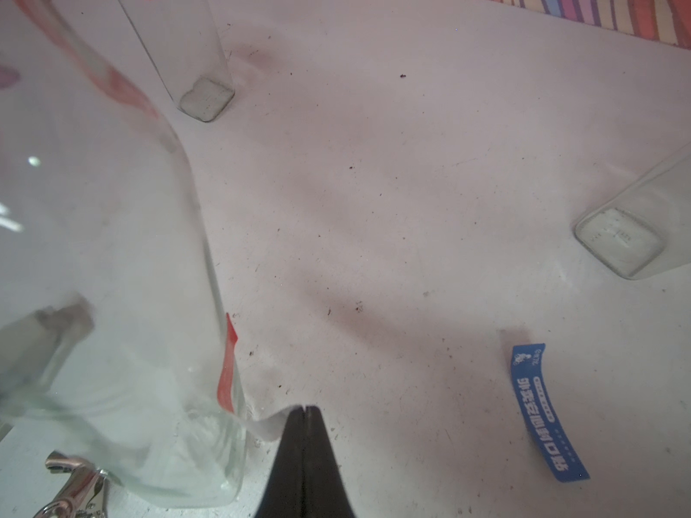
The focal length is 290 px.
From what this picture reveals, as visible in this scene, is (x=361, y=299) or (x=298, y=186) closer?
(x=361, y=299)

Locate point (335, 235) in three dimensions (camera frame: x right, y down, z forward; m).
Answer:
(-0.011, -0.019, 0.255)

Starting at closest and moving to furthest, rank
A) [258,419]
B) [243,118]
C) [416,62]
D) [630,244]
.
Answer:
[258,419]
[630,244]
[243,118]
[416,62]

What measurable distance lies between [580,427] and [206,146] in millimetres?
371

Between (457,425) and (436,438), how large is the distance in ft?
0.055

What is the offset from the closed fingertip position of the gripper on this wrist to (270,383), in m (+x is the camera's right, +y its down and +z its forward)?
(-0.044, 0.035, 0.114)

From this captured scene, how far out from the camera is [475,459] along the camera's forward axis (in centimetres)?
20.2

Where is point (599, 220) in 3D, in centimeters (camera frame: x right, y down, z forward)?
(20.8, -3.0, 27.2)

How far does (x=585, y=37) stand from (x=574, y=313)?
0.988ft

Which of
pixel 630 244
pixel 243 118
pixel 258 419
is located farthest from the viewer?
pixel 243 118

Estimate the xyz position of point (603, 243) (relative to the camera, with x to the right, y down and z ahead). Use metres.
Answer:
(0.204, -0.012, 0.265)

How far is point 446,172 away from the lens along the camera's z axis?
0.934 feet

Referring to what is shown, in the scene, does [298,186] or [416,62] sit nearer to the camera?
[298,186]

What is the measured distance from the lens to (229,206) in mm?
260

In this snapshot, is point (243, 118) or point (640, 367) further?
point (243, 118)

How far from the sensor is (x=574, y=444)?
8.26 inches

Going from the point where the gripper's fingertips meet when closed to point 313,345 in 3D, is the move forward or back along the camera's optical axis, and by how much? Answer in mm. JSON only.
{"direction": "forward", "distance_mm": 126}

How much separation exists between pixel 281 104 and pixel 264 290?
195 mm

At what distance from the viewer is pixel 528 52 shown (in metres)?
0.346

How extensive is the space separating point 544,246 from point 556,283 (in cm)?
2.9

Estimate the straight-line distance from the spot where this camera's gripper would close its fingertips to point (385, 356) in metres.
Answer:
0.134

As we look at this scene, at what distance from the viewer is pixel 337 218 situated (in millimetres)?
262

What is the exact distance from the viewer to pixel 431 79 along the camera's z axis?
0.328 m

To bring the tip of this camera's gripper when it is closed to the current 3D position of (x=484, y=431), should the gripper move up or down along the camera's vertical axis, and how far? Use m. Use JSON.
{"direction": "down", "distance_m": 0.057}

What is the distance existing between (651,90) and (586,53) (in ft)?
0.222

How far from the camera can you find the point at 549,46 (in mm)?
350

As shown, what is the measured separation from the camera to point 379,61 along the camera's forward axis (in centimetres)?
33.6
